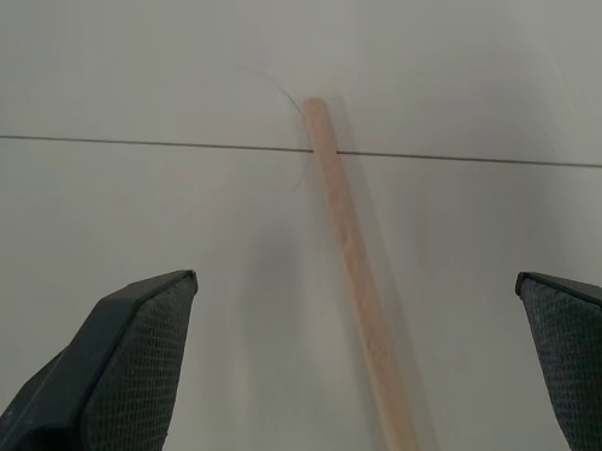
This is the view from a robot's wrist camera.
Which of these is closer to the viewer: the point at <253, 124> or the point at <369, 372>? Tell me briefly.
The closer one is the point at <369, 372>.

Is the point at <405, 277> in front of the point at <207, 137>, as seen from the camera? True or false?
true

Estimate the camera's range to the point at <363, 250>. Tell me briefly.
Around 15.3 centimetres.

which of the point at <161, 155> and the point at <13, 405> does the camera see from farther away
Tell me briefly.
That would be the point at <161, 155>.

